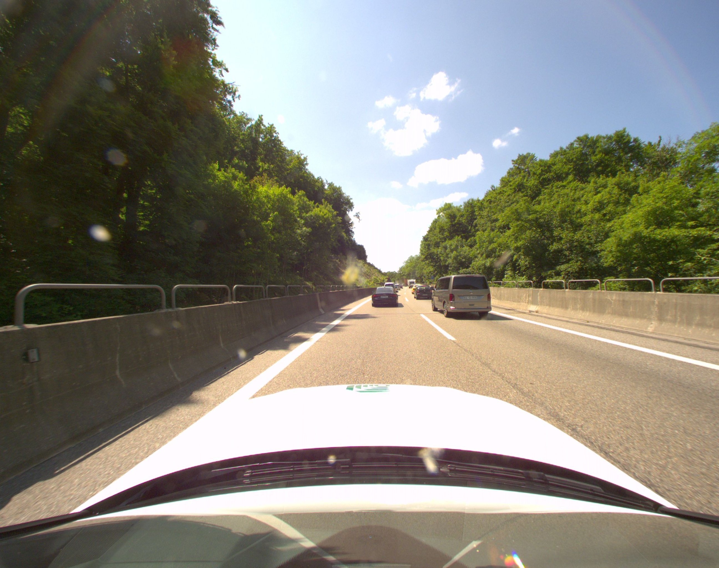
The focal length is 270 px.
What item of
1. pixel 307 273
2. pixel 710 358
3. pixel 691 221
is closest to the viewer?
pixel 710 358

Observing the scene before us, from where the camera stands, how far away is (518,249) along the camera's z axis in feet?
85.6

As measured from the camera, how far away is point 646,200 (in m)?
13.4

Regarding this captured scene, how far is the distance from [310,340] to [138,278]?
668 inches

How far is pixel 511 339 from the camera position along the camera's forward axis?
7.27 m

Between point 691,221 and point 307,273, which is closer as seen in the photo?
point 691,221

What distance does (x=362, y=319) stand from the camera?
12005mm

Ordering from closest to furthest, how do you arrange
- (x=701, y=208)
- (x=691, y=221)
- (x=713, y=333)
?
1. (x=713, y=333)
2. (x=701, y=208)
3. (x=691, y=221)

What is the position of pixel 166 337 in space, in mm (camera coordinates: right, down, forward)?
(-3044, 832, 4142)

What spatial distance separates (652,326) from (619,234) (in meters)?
9.06

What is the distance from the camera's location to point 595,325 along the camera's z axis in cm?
927

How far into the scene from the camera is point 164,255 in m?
19.8

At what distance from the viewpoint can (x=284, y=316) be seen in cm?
931

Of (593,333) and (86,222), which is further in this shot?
(86,222)

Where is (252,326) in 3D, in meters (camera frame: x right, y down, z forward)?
(-2.87, 1.13, 6.91)

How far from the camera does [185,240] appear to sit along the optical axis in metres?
21.3

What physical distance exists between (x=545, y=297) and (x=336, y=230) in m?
59.1

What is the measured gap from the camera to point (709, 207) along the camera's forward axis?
12395 mm

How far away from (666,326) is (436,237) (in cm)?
5754

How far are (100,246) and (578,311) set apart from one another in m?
22.4

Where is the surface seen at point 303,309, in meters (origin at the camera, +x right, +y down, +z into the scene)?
(-2.62, 1.16, 11.62)

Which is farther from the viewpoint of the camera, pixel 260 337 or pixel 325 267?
pixel 325 267

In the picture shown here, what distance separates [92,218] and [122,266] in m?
5.62
